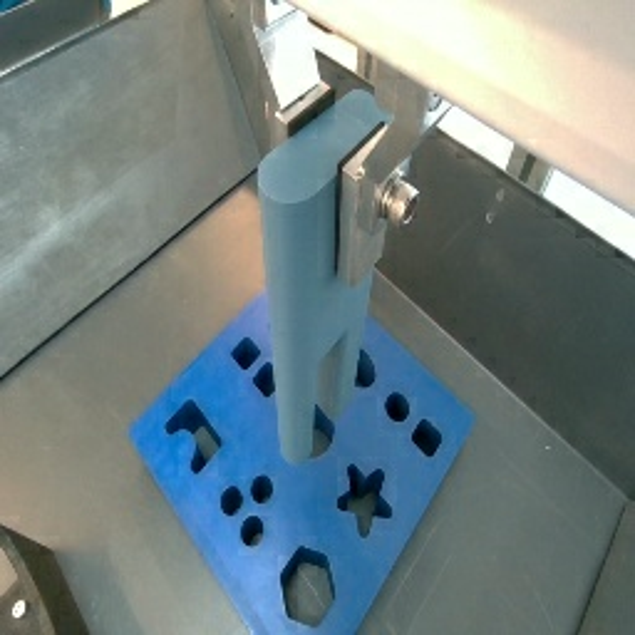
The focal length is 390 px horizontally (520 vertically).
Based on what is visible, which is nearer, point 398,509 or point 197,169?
point 398,509

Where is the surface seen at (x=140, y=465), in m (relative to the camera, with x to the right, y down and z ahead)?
(-0.171, 0.112, 0.387)

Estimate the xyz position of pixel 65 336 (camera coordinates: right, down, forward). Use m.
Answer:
(-0.289, 0.017, 0.453)

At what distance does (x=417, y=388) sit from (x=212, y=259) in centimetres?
28.9

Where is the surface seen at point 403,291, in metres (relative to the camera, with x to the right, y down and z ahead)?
(0.115, -0.024, 0.479)

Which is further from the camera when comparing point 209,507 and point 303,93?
point 209,507

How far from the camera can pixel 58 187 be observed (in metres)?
0.430

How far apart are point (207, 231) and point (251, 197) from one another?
77 millimetres

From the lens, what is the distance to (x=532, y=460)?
389 mm

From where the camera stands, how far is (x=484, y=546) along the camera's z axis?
0.353 metres

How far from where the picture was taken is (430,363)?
43.7 cm

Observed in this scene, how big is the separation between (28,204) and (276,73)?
422 millimetres

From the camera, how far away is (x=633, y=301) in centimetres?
31.8

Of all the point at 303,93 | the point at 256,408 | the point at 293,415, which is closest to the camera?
the point at 303,93

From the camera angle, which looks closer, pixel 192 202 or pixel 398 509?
pixel 398 509

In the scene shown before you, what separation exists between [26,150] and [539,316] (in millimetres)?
544

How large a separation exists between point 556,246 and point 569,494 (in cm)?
18.2

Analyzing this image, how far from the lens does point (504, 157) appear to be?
40.1 cm

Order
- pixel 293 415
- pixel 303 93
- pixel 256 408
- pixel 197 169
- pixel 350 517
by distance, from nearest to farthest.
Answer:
pixel 303 93 → pixel 293 415 → pixel 350 517 → pixel 256 408 → pixel 197 169

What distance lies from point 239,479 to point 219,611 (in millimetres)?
88

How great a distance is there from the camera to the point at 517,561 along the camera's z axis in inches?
13.68

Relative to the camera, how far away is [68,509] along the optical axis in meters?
0.367

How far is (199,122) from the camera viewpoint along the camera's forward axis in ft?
1.708
